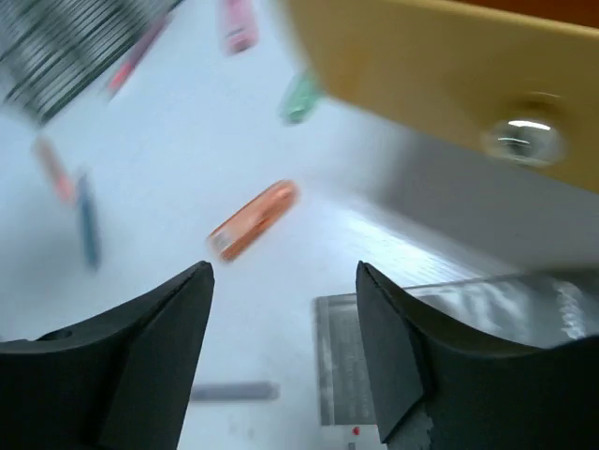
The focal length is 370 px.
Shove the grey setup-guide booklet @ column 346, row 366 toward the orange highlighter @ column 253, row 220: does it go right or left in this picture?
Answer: left
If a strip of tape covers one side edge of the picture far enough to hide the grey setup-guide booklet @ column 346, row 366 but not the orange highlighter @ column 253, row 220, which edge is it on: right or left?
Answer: right
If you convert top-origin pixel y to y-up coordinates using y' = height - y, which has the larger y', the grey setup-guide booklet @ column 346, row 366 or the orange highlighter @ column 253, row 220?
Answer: the orange highlighter
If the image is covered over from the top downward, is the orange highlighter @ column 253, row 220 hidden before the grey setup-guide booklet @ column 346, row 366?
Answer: yes
